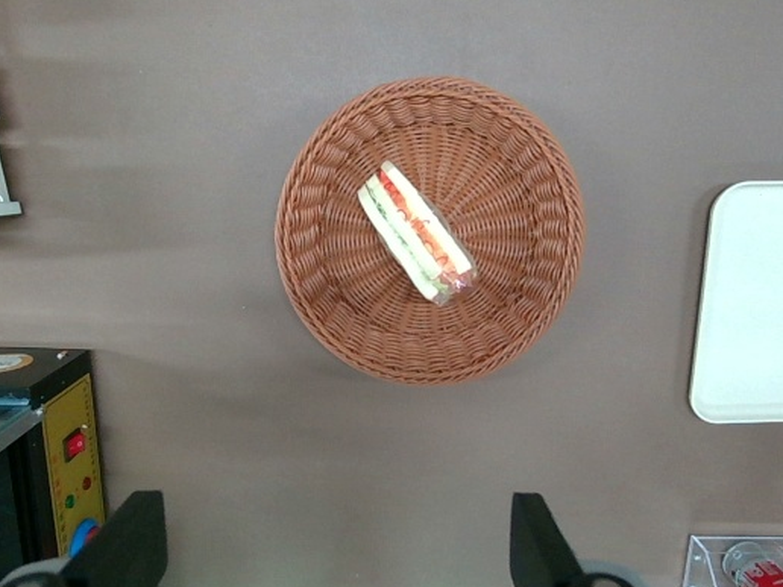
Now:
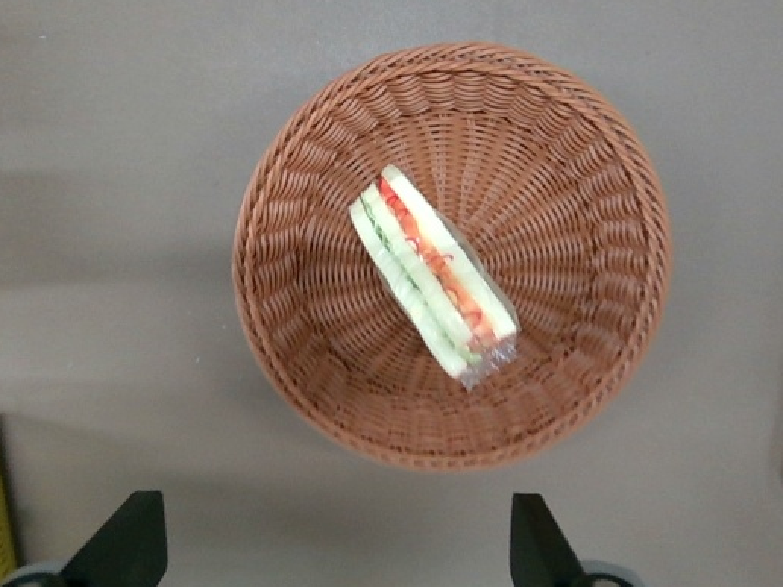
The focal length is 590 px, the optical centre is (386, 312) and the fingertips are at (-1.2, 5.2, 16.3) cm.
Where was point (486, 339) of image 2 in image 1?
[451, 274]
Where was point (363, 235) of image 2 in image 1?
[367, 210]
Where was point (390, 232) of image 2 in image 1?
[387, 207]
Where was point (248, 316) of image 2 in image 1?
[285, 267]
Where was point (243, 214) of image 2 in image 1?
[284, 194]
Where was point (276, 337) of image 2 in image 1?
[305, 285]
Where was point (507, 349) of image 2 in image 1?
[465, 280]
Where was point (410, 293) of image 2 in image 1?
[400, 246]
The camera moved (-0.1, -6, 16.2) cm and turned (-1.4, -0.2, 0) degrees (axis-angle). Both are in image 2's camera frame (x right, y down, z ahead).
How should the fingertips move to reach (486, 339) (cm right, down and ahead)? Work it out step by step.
Match in image 1: (451, 274)
Lens distortion: small
With the camera's turn undone = (451, 274) rotated by (1.4, 0.2, 0) degrees = (453, 259)
Disparity in y = 259 − 339 = -80 px
Pixels from centre = 259 − 312 = -53 px
Depth = (focal length × move down − pixels from centre × move ahead) ÷ disparity = (590 × (-6) − (-53) × 16.2) ÷ (-80) = (-3540 − (-858.6)) ÷ (-80) = -2681.4 ÷ (-80) = 33.5 cm
Right of the camera = (x − centre x) × depth ÷ focal length = (486 − 386) × 33.5 ÷ 590 = 5.7 cm
Down from the camera = (y − centre y) × depth ÷ focal length = (339 − 312) × 33.5 ÷ 590 = 1.5 cm
Offset = (right, down, depth) − fingertips = (5.7, 1.5, 33.5) − (-1.2, 5.2, 16.3) = (6.9, -3.7, 17.2) cm
Would the fingertips close on that exact spot? no
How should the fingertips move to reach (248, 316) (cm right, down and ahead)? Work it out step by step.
Match in image 1: (285, 267)
Lens distortion: small
With the camera's turn undone = (285, 267) rotated by (1.4, 0.2, 0) degrees = (287, 253)
Disparity in y = 253 − 316 = -63 px
Pixels from centre = 253 − 312 = -59 px
Depth = (focal length × move down − pixels from centre × move ahead) ÷ disparity = (590 × (-6) − (-59) × 16.2) ÷ (-63) = (-3540 − (-955.8)) ÷ (-63) = -2584.2 ÷ (-63) = 41.0 cm
Right of the camera = (x − centre x) × depth ÷ focal length = (248 − 386) × 41.0 ÷ 590 = -9.6 cm
Down from the camera = (y − centre y) × depth ÷ focal length = (316 − 312) × 41.0 ÷ 590 = 0.3 cm
Offset = (right, down, depth) − fingertips = (-9.6, 0.3, 41.0) − (-1.2, 5.2, 16.3) = (-8.4, -4.9, 24.7) cm
Would the fingertips close on that exact spot? no
